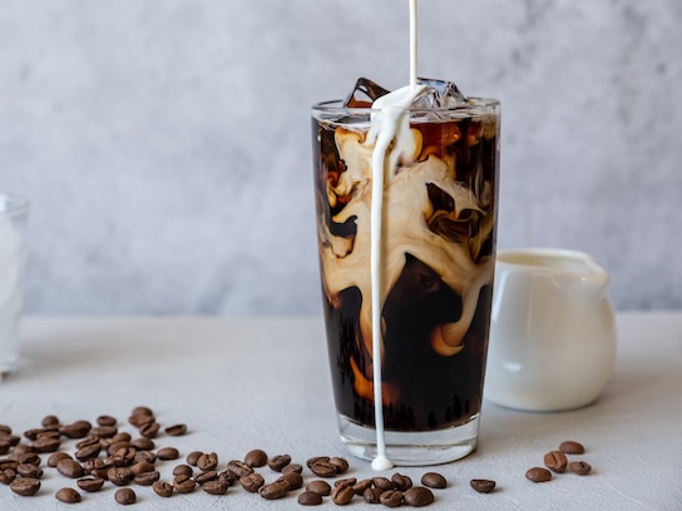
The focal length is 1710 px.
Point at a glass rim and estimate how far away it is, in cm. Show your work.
Location: (414, 112)
Endpoints: (311, 109), (499, 104)
Span in the image = sqrt((499 - 311)^2 + (109 - 104)^2) = 188 px
Real span: about 7.6 cm
Depth = focal length * real span / span in the image = 1710 * 7.6 / 188 = 69.1 cm
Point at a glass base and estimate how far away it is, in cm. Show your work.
Location: (411, 442)
Endpoints: (341, 441), (475, 445)
Span in the image = sqrt((475 - 341)^2 + (445 - 441)^2) = 134 px
Real span: about 5.5 cm
Depth = focal length * real span / span in the image = 1710 * 5.5 / 134 = 70.2 cm
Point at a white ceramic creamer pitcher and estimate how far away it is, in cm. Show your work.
Location: (549, 331)
Endpoints: (544, 410), (554, 249)
Span in the image = sqrt((554 - 544)^2 + (410 - 249)^2) = 161 px
Real span: about 7.1 cm
Depth = focal length * real span / span in the image = 1710 * 7.1 / 161 = 75.4 cm
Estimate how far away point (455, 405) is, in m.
0.70
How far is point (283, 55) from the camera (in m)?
0.93
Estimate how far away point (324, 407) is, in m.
0.77
